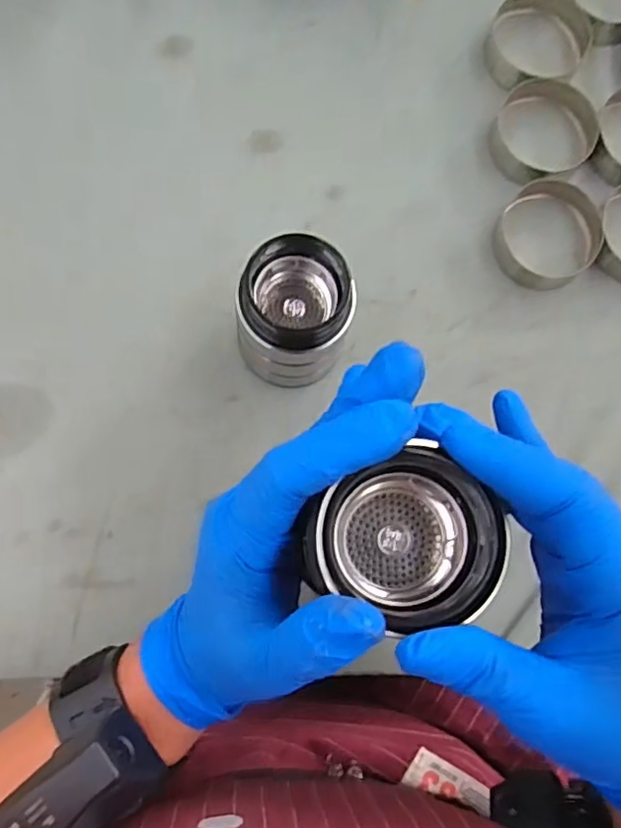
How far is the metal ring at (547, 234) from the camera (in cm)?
39.8
